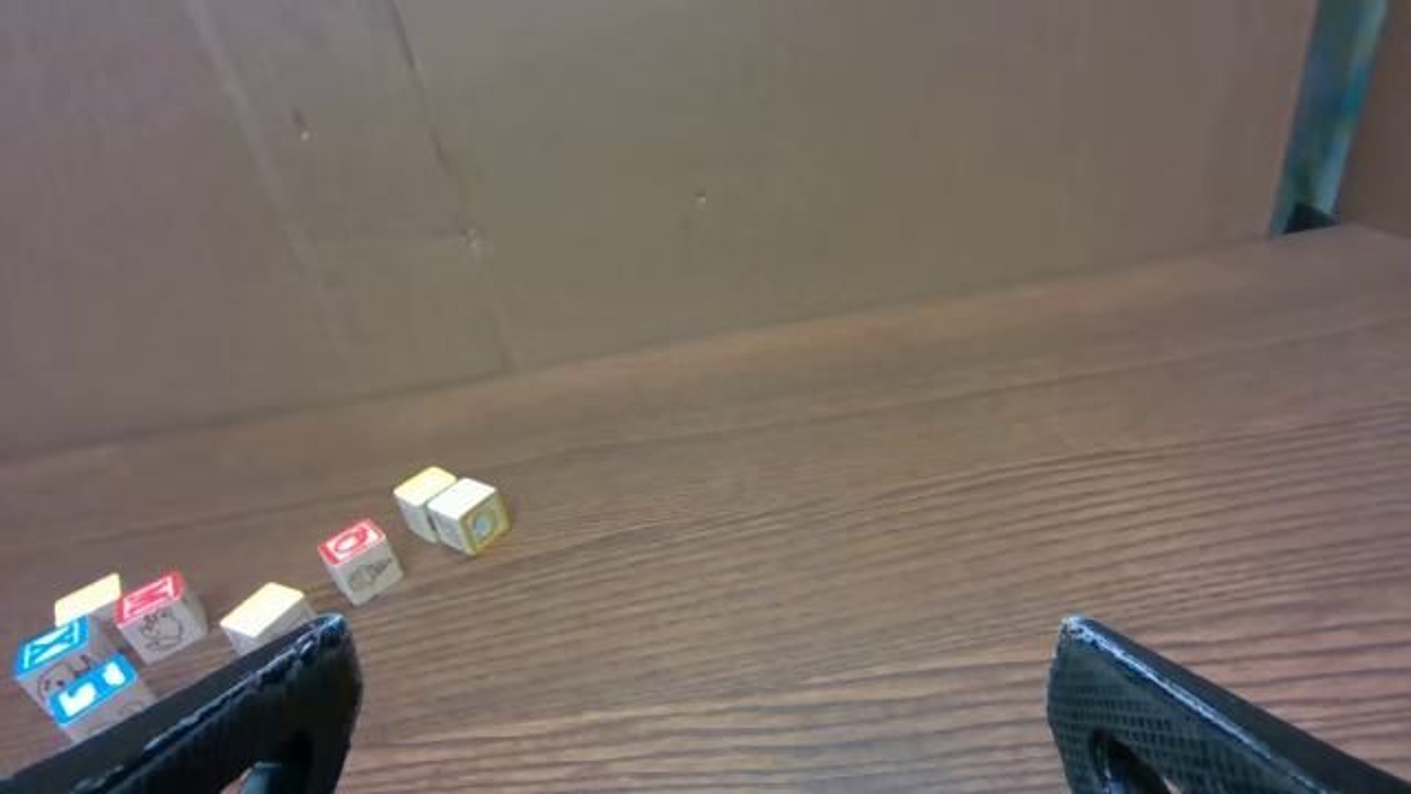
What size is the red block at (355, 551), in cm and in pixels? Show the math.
Physical size ~ 4.1 cm
Endpoints: (343, 529), (379, 593)
Size in pixels = sqrt((379 - 343)**2 + (593 - 529)**2) = 73 px
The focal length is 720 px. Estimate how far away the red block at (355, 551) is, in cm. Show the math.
Distance = focal length * physical size / size in pixels = 720 * 4.1 / 73 = 40.4 cm
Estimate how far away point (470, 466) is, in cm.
50.7
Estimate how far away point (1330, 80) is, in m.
0.55
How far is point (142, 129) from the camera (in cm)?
54.6
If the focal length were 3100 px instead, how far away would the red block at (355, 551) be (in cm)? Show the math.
Distance = focal length * physical size / size in pixels = 3100 * 4.1 / 73 = 174.1 cm
